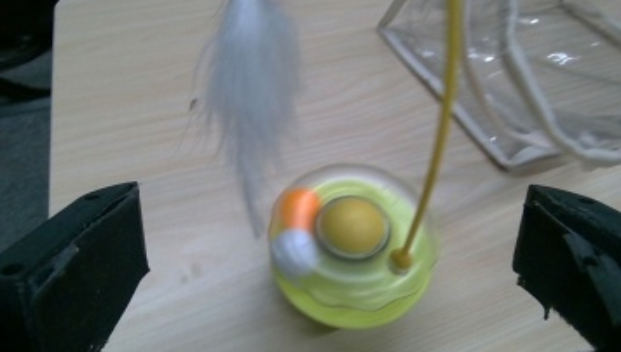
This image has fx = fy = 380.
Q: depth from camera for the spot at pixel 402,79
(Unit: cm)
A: About 35.8 cm from the camera.
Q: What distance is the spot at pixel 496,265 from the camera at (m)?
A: Around 0.250 m.
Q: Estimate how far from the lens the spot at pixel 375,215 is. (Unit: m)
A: Around 0.192 m.
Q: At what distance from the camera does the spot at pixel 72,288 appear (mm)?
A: It's roughly 63 mm from the lens.
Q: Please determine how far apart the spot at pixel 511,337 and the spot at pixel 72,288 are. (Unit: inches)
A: Close to 9.3 in.
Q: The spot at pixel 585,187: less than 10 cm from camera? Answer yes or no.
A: No.
